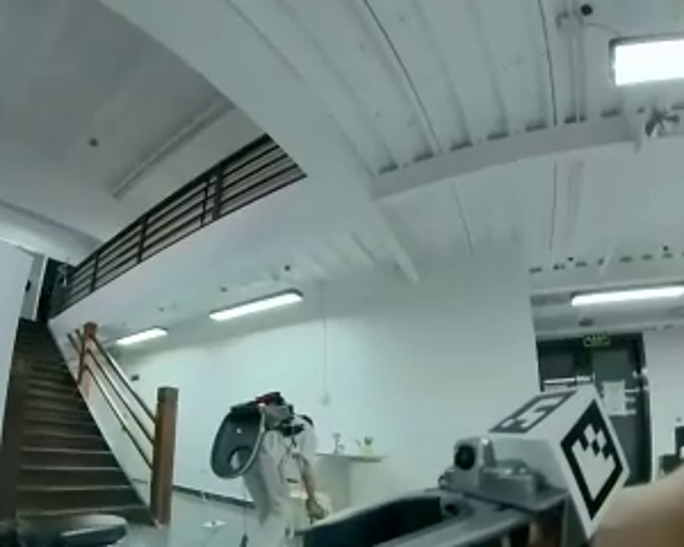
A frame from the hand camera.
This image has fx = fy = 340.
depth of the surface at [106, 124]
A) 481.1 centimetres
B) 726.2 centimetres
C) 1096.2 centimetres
A)
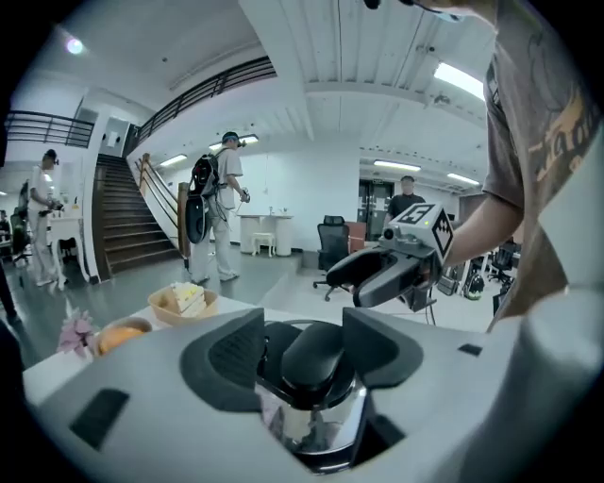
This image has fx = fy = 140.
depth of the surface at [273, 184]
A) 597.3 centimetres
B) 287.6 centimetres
B)
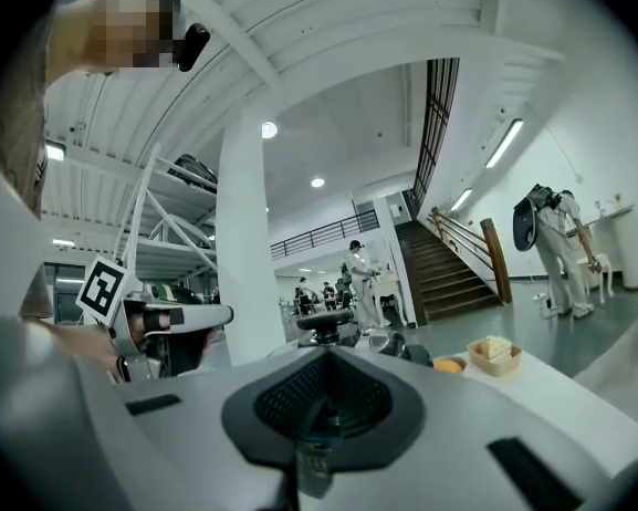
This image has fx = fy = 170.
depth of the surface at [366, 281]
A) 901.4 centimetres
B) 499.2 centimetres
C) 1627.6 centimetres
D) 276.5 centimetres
D)
